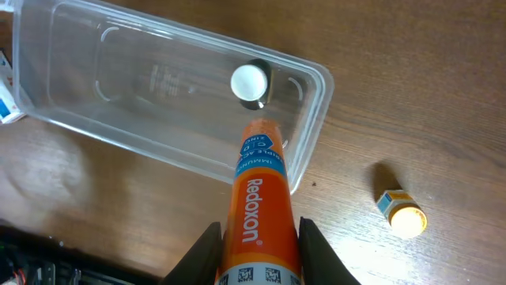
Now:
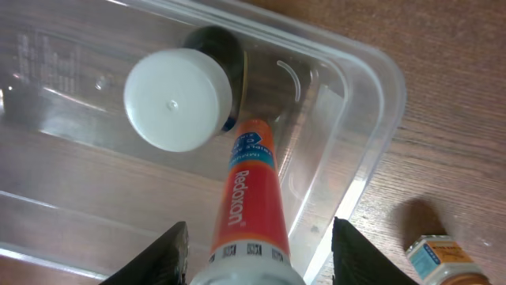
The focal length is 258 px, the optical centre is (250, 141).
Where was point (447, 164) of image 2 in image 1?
[395, 139]
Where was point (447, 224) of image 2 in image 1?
[401, 182]
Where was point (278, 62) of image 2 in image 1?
[289, 78]
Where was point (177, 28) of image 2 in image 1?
[236, 61]
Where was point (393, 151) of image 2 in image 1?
[359, 131]
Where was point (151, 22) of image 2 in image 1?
[222, 58]
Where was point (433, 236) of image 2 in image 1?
[393, 190]
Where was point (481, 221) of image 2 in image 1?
[423, 180]
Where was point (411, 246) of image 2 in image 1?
[379, 198]
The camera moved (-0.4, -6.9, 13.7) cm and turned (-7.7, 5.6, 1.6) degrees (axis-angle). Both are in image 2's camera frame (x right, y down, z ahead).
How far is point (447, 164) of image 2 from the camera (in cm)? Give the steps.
Same point in image 1: (395, 139)
Lens distortion: small
Without the rotation = (395, 139) rotated by (7.7, -5.6, -1.6) degrees = (364, 101)
Disparity in x = 364 − 447 = -83 px
Pixels from centre = 364 − 250 = 114 px
Depth = (focal length × move right − pixels from centre × move ahead) ÷ disparity = (258 × (-0.4) − 114 × 13.7) ÷ (-83) = (-103.2 − 1561.8) ÷ (-83) = -1665 ÷ (-83) = 20.1 cm
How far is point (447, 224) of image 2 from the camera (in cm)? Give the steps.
Same point in image 1: (401, 182)
Lens distortion: small
Without the rotation = (401, 182) rotated by (7.7, -5.6, -1.6) degrees = (368, 142)
Disparity in y = 142 − 224 = -82 px
Pixels from centre = 142 − 141 = 1 px
Depth = (focal length × move down − pixels from centre × move ahead) ÷ disparity = (258 × (-6.9) − 1 × 13.7) ÷ (-82) = (-1780.2 − 13.7) ÷ (-82) = -1793.9 ÷ (-82) = 21.9 cm
